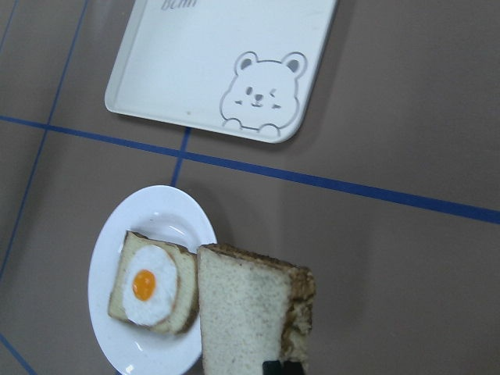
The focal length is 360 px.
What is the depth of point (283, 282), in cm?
14.8
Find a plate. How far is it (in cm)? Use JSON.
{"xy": [162, 212], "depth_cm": 45.7}
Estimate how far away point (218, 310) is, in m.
0.170
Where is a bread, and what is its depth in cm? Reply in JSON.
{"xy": [255, 297], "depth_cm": 15.5}
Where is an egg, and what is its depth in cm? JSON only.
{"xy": [150, 287], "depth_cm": 42.9}
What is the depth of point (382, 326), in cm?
31.3
